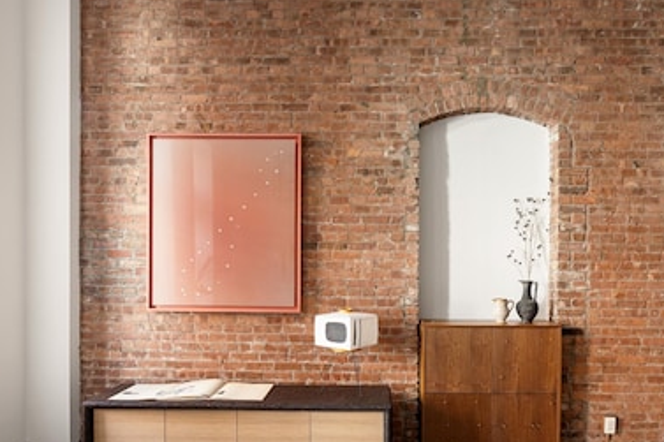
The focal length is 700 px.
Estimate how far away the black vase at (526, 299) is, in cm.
534.4
